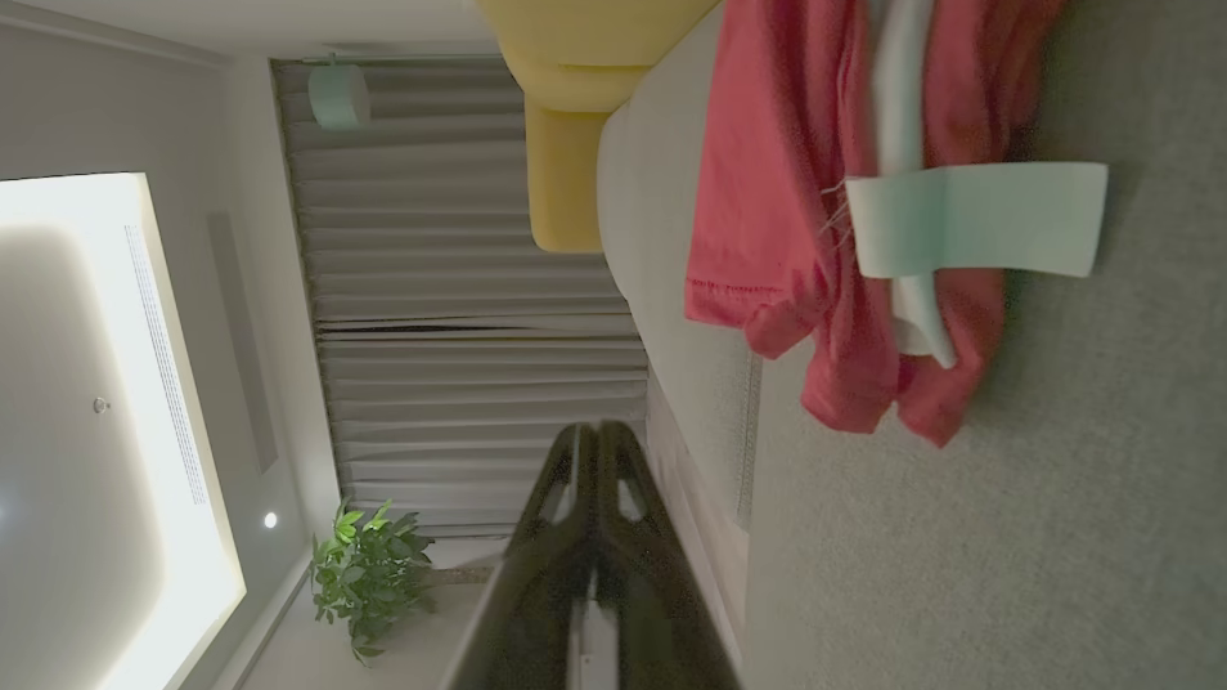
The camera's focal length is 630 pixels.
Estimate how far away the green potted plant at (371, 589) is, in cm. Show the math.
Real size ≈ 78.1 cm
Edge pixels: (369, 513), (374, 657)
Size in pixels = sqrt((374 - 369)^2 + (657 - 513)^2) = 144 px
Depth = focal length * real size / size in pixels = 630 * 78.1 / 144 = 341.7 cm
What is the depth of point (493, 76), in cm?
340.4
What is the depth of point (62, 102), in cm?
226.6
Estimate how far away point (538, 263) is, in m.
3.758
